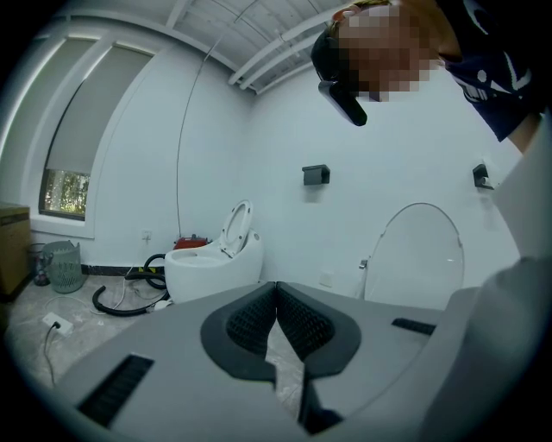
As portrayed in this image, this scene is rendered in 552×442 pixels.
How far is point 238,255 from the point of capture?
800 millimetres

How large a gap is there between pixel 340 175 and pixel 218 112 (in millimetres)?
1820

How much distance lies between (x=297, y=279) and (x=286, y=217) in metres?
0.54

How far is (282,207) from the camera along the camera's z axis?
3.943 ft

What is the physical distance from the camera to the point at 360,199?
30.47 inches

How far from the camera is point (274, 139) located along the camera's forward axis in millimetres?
1382

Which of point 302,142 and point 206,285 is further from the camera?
point 302,142

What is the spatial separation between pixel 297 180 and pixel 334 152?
1.285 feet

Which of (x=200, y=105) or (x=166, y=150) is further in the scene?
(x=200, y=105)

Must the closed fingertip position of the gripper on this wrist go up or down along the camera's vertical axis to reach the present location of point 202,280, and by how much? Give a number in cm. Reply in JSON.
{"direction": "down", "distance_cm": 31.7}

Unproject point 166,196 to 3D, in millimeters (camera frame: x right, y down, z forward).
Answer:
(-1155, -231, 1152)

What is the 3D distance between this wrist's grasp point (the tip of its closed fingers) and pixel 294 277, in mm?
1038

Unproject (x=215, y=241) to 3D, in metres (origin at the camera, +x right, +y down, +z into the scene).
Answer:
(-0.541, 0.212, 1.111)

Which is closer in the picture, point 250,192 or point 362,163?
point 362,163

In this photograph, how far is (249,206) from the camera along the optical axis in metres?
0.95

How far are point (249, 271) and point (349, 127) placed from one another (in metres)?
1.35

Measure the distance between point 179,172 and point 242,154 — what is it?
920 millimetres

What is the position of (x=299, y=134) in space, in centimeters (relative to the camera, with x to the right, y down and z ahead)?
(24.6, -83.4, 115.6)

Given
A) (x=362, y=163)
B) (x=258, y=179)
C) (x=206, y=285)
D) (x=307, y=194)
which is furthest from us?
(x=258, y=179)

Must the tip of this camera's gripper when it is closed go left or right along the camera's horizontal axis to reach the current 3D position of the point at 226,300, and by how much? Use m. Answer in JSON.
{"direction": "left", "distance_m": 0.040}

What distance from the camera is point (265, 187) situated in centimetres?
138.2

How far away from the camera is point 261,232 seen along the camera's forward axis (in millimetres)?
1345

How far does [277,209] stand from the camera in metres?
1.24

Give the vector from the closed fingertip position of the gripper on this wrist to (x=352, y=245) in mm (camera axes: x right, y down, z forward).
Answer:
(506, 130, 672)

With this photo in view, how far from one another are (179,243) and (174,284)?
1.760 feet

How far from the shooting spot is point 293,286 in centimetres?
9.7

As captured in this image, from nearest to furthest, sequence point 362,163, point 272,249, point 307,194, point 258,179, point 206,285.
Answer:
point 206,285
point 362,163
point 307,194
point 272,249
point 258,179
